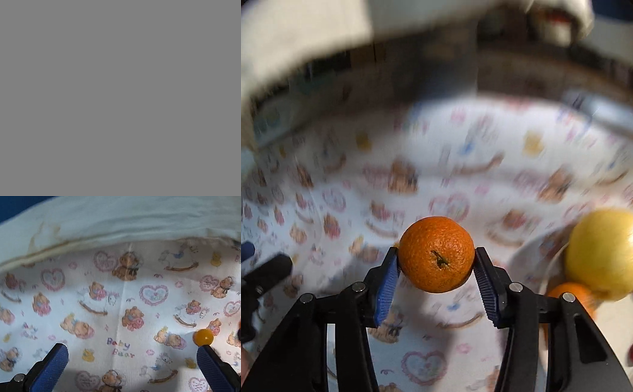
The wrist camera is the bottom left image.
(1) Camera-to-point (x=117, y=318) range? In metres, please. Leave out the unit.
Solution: 0.207
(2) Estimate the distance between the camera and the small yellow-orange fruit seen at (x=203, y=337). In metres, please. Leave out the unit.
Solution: 0.188
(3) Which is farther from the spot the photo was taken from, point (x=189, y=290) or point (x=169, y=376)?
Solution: point (x=189, y=290)
